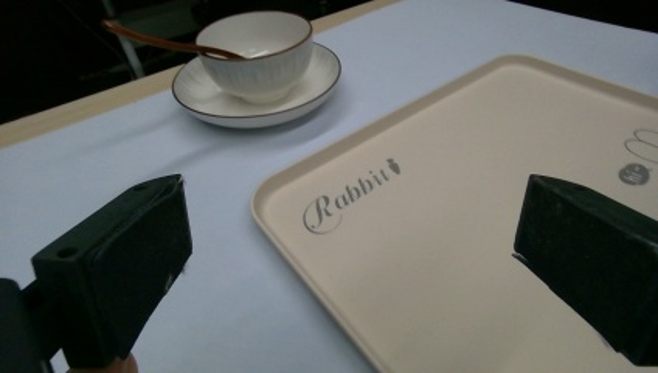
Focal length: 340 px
[INFO] 3D dist the point at [117, 177] to the point at [554, 310]: 34.8 cm
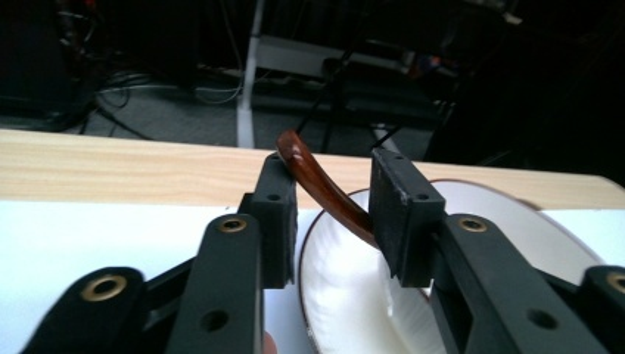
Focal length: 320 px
[INFO] 3D dist the curved brown wooden spoon located at [322, 186] to the point at [344, 267]: 11.1 cm
